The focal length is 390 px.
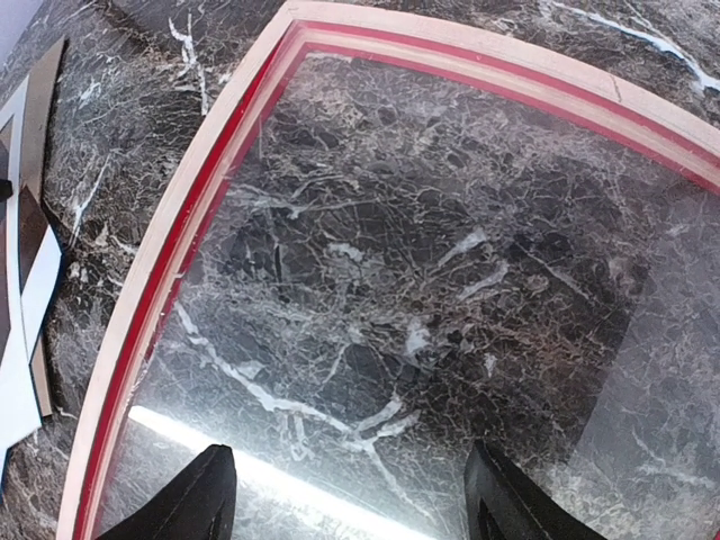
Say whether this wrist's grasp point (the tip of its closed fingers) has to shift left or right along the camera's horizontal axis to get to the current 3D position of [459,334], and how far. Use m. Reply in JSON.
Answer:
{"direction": "right", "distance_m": 0.042}

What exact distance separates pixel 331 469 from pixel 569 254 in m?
0.132

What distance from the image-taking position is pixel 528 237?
0.143m

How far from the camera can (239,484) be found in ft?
0.518

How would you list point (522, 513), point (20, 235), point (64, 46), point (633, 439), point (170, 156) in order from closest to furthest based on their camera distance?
point (522, 513) < point (633, 439) < point (170, 156) < point (20, 235) < point (64, 46)

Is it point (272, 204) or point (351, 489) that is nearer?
point (351, 489)

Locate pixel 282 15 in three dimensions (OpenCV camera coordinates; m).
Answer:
(-0.036, -0.139, 0.177)

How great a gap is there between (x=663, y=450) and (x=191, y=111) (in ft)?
0.979

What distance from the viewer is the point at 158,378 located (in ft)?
0.591

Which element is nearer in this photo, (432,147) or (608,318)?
(608,318)

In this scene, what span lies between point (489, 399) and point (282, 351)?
0.290 feet

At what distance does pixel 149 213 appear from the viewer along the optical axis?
0.201 m

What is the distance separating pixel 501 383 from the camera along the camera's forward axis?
0.137m

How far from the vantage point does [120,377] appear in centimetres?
17.2

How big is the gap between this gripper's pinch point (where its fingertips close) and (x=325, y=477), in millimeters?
67

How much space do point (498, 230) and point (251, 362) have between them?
0.121 metres

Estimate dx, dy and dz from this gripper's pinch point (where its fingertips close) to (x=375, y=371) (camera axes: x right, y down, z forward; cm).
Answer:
(1.0, -1.1, 5.8)

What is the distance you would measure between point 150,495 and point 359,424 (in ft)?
0.437

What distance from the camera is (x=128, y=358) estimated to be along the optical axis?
0.569ft

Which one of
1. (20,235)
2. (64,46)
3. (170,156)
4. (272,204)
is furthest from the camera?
(64,46)

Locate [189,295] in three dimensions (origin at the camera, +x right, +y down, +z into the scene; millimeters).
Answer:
(-80, 12, 182)

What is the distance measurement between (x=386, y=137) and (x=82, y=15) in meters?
0.428

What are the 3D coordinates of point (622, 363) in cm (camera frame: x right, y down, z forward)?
(10.8, 3.7, 12.4)

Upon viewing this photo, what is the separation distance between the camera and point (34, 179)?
0.251 meters

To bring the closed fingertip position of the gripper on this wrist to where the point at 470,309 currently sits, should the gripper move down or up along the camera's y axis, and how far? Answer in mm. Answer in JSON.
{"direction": "up", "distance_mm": 37}

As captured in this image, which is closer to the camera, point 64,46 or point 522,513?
point 522,513

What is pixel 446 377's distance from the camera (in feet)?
0.470
